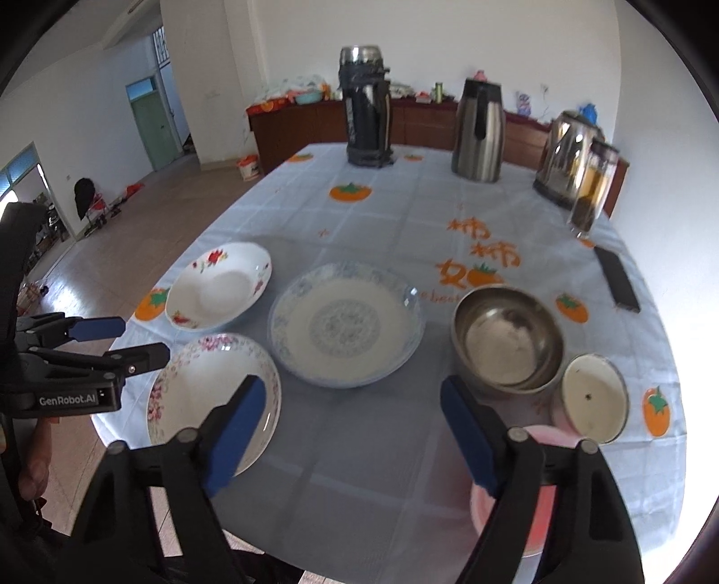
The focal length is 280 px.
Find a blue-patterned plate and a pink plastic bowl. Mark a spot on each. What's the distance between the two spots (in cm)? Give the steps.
Blue-patterned plate: at (348, 323), depth ≈ 32.8 cm
Pink plastic bowl: at (545, 435), depth ≈ 17.4 cm
Gap in the image plane ≈ 19.3 cm
Depth gap = 32.8 - 17.4 = 15.4 cm
Straight-line distance = √(gap in the image plane² + depth gap²) = √(19.3² + 15.4²) = 24.7 cm
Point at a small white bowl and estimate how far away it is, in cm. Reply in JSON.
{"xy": [225, 280], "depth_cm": 40.3}
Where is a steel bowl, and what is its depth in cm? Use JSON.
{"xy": [508, 341], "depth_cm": 26.0}
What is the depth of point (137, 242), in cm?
232.0
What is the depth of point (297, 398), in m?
0.276
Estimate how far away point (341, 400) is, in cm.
27.1
